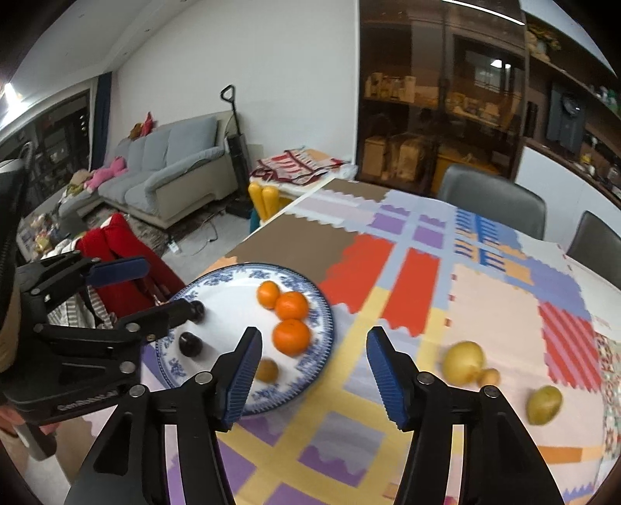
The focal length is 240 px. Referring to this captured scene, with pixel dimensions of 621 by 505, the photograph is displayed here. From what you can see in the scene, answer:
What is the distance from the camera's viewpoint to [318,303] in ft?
0.944

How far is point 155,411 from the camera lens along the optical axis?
0.059 meters

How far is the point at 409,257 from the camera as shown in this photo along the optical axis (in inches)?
14.70

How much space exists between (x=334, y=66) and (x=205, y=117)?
1.249 metres

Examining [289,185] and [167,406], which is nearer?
[167,406]

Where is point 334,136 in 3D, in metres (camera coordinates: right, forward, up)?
(0.137, 1.440, 0.884)

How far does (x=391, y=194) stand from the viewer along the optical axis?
56.9 centimetres

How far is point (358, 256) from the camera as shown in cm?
37.4

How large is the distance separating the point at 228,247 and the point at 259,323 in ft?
4.770

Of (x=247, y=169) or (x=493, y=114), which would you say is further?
(x=247, y=169)

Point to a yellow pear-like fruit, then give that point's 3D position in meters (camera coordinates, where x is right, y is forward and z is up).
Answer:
(464, 361), at (0.146, 0.187, -0.092)

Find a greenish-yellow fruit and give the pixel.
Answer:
[544, 404]

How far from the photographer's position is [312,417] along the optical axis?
19.4cm

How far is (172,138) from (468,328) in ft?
8.834

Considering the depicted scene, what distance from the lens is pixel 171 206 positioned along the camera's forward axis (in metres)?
1.510

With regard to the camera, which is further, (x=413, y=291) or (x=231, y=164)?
(x=231, y=164)

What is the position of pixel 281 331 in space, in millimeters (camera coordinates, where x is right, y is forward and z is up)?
(-32, 232, -63)

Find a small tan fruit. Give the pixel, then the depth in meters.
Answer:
(490, 376), 0.188 meters

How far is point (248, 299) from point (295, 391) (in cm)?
14.2

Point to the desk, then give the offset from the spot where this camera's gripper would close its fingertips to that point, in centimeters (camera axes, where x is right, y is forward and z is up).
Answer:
(489, 311), offset (25.7, 15.1, -2.7)

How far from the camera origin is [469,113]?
2.602 feet
